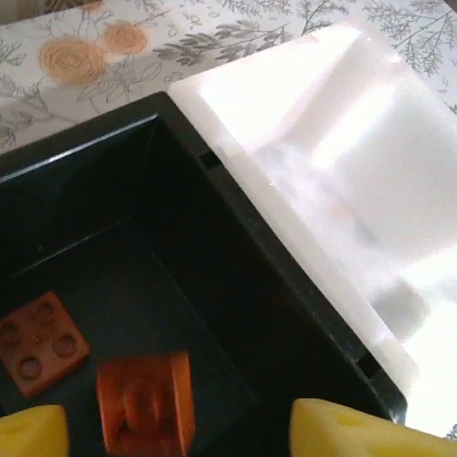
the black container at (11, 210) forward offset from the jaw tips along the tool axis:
0.077 m
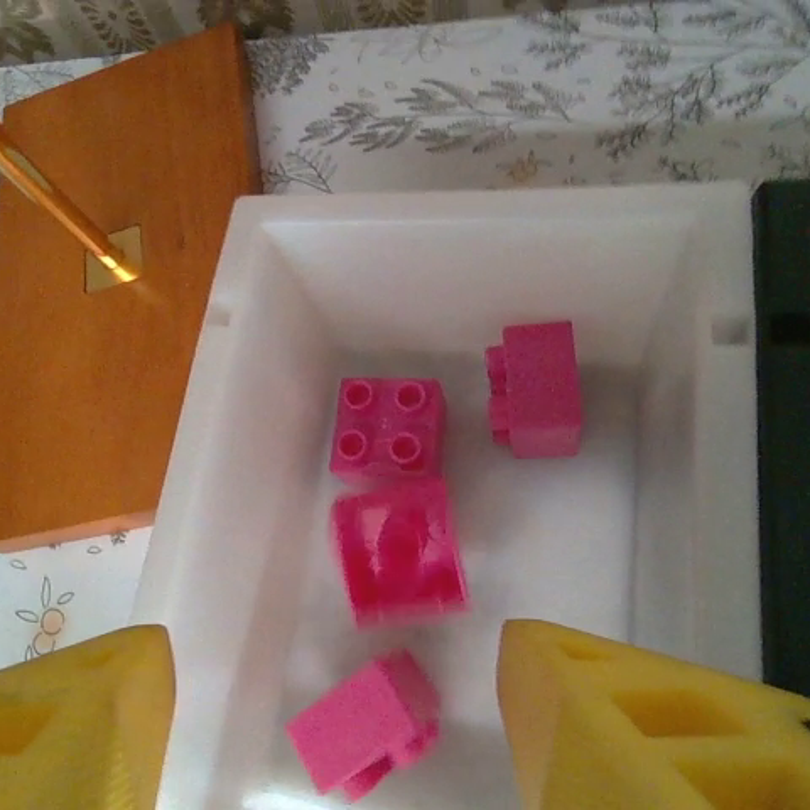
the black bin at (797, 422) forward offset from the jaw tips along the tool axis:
0.037 m
